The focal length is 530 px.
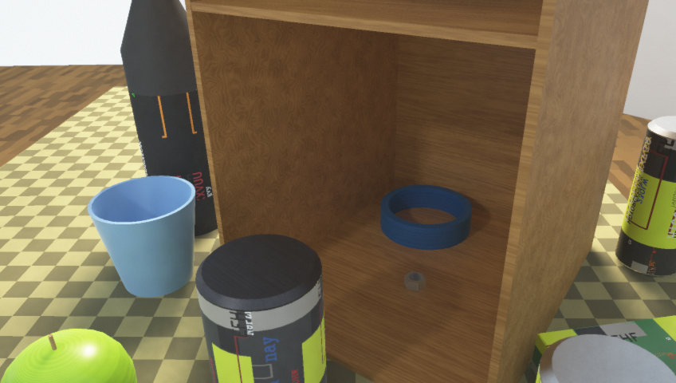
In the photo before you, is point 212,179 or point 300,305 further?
point 212,179

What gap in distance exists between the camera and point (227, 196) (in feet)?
1.33

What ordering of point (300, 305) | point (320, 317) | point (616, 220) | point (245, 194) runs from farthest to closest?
point (616, 220), point (245, 194), point (320, 317), point (300, 305)

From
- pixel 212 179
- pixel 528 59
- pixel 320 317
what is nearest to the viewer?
pixel 320 317

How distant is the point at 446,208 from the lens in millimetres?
573

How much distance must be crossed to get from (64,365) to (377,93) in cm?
37.0

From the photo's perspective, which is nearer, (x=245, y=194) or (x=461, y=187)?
(x=245, y=194)

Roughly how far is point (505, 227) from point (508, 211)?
2.2cm

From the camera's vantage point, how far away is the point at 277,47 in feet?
1.34

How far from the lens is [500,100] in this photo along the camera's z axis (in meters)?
0.52

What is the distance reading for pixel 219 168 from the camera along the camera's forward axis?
0.39m

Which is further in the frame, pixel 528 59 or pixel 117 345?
pixel 528 59

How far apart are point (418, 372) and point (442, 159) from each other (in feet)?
0.88

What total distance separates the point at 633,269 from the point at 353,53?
12.51 inches

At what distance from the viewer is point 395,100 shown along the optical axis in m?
0.58

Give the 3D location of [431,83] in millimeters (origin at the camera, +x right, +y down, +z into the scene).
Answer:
(97, -111, 552)

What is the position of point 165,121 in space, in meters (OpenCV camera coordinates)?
(-0.159, -0.064, 0.492)

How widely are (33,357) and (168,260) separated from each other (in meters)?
0.15

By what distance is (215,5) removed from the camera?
0.32m

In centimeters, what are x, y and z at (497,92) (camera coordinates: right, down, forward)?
(15.4, -9.5, 51.4)

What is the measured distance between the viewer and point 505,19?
0.843 feet

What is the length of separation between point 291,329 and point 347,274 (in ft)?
0.61

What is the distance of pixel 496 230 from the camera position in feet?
1.77
